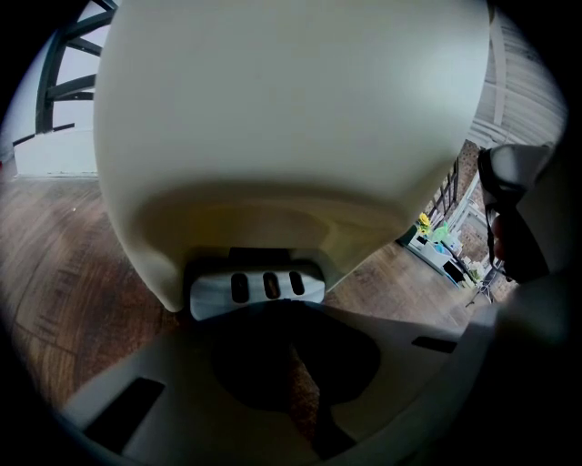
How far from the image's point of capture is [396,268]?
306mm

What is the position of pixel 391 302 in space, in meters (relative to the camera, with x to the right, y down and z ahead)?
(0.177, 0.126, 0.193)

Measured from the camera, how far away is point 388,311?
175mm

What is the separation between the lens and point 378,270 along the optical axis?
0.26m

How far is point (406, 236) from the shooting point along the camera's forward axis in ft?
1.57

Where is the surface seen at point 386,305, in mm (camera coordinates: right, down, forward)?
(158, 124, 184)

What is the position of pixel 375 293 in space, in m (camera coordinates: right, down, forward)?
(0.142, 0.106, 0.199)

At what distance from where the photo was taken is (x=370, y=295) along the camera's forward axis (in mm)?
193

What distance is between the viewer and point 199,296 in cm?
9.1

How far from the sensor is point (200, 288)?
93 millimetres

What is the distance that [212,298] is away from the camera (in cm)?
9.4

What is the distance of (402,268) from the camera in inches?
12.45

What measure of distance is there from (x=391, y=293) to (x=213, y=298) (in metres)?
0.29
